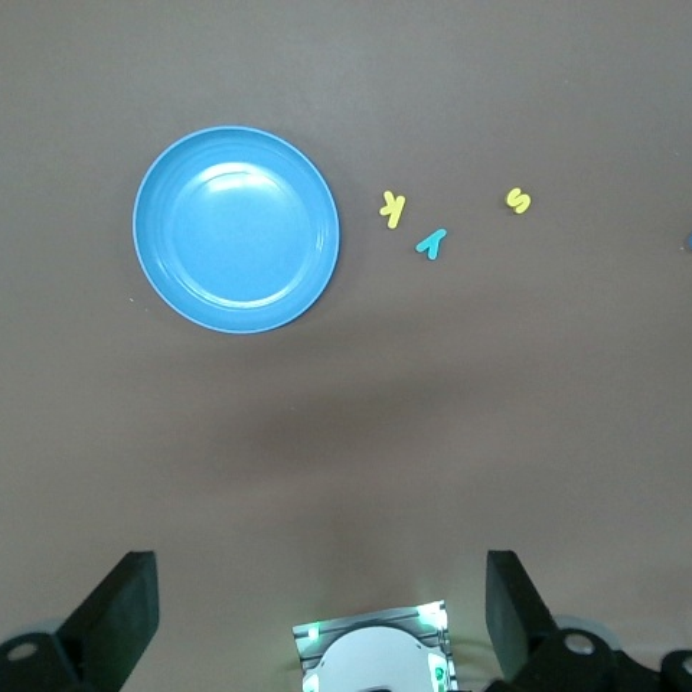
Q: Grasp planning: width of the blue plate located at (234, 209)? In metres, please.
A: around 0.197 meters
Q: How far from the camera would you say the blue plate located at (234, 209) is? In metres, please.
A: around 0.553 meters
